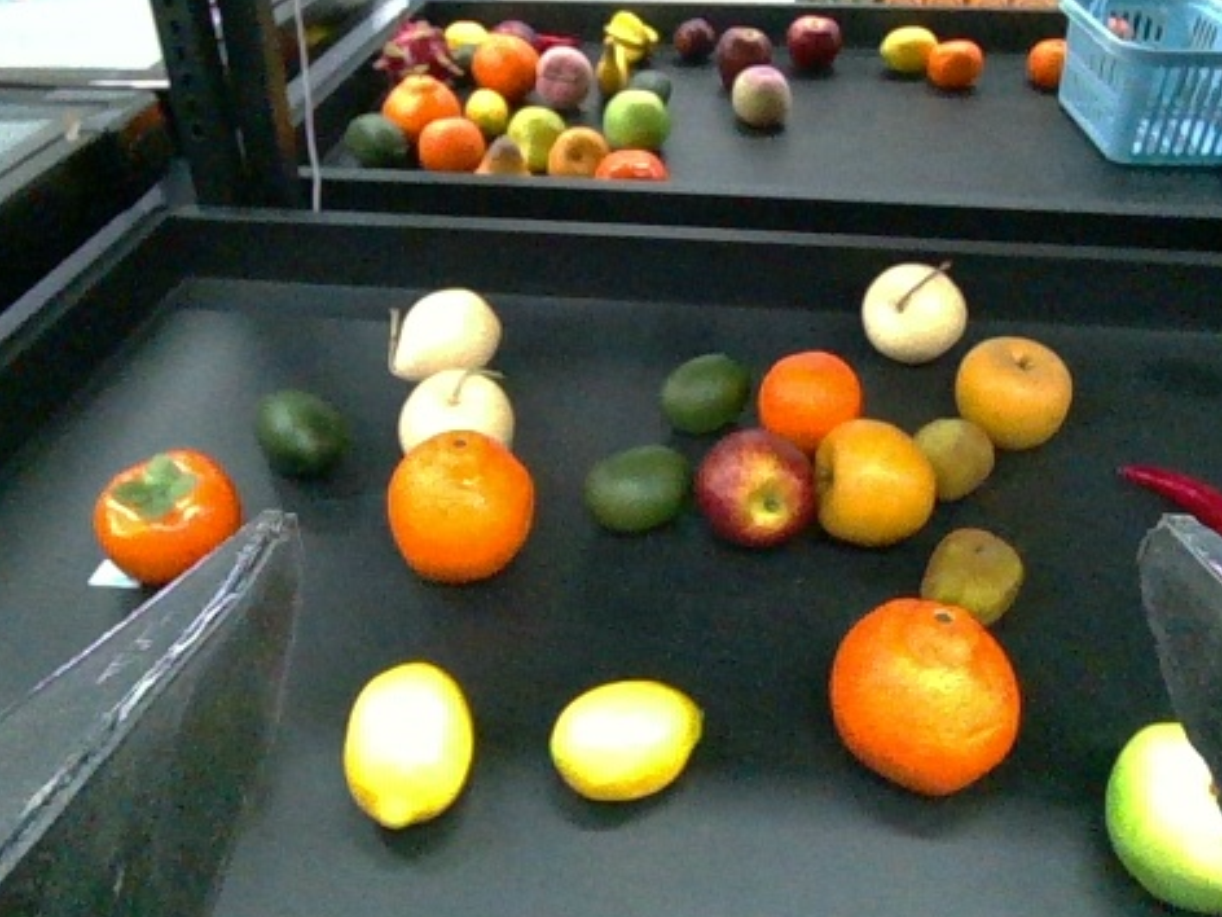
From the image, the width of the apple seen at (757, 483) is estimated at 8.1 cm.
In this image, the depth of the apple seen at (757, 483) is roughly 70.2 cm.
